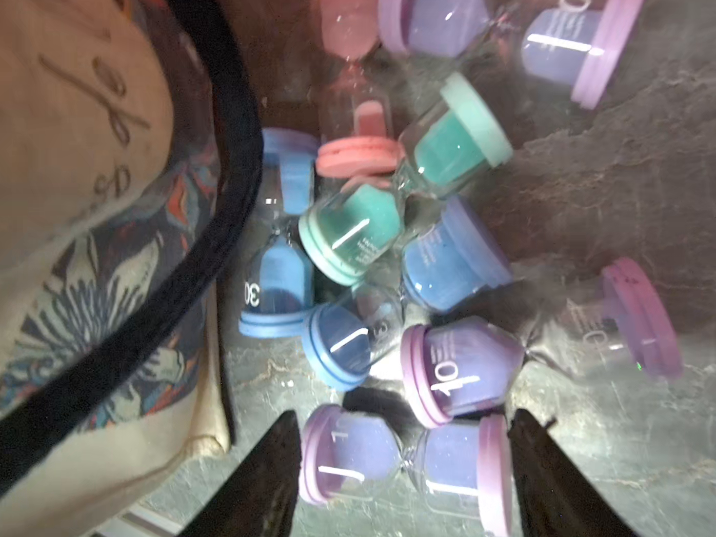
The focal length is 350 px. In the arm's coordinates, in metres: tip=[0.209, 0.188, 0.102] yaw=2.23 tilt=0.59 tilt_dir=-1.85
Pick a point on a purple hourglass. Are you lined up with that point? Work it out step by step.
Purple hourglass: pixel (355, 454)
Where the gripper would land: (450, 367)
Error right in the picture ≈ -0.049 m
Error up in the picture ≈ -0.049 m
Picture right, in the arm's axes = (cos(yaw), sin(yaw)) = (cos(2.23), sin(2.23)) = (-0.612, 0.790)
Picture up, in the arm's axes = (-sin(yaw), cos(yaw)) = (-0.790, -0.612)
Move = error right × picture right + error up × picture up = -0.049 × (-0.612, 0.790) + (-0.049) × (-0.790, -0.612) = (0.069, -0.009) m
Goal = tip + move = (0.209, 0.188) + (0.069, -0.009) = (0.278, 0.179) m
Distance to move = √(0.069² + (-0.009)²) = 0.070 m
Lined up (within 0.02 m)? 0.070 ≥ 0.02, so no
